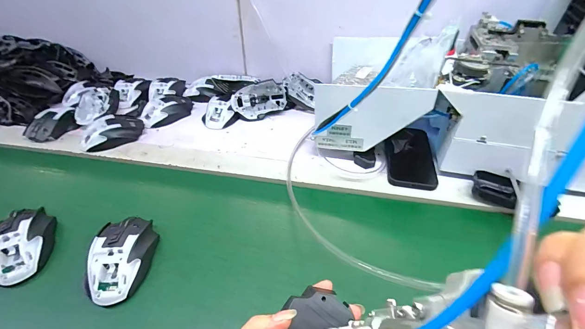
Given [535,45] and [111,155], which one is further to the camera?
[111,155]

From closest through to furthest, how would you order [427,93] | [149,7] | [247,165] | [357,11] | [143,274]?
[143,274] → [427,93] → [247,165] → [357,11] → [149,7]

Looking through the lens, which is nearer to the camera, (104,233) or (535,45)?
(104,233)

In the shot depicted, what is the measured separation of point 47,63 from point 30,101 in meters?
0.105

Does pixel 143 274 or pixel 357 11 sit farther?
pixel 357 11

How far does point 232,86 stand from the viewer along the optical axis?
65.2cm

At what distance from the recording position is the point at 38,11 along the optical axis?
3.054ft

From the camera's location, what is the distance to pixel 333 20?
1.996 ft

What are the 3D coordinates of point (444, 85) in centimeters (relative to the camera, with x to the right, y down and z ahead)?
(21.3, -11.0, 41.9)

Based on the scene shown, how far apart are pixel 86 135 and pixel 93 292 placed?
0.334m

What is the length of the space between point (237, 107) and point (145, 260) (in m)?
0.357

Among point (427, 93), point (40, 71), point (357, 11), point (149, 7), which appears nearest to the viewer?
point (427, 93)

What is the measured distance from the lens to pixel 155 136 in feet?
1.957

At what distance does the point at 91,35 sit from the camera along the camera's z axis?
1064 mm

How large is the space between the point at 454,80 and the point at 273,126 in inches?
13.40

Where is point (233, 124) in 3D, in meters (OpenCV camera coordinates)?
(-0.123, -0.083, 0.625)

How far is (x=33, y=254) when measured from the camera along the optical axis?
386mm

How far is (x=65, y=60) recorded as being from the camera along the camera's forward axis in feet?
2.313

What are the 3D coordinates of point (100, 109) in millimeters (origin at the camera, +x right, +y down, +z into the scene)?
(-414, -119, 642)

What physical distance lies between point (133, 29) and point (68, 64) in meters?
0.543

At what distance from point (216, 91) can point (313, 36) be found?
9.92 inches

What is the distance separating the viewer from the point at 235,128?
61.9cm

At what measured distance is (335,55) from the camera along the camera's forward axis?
2.048 feet
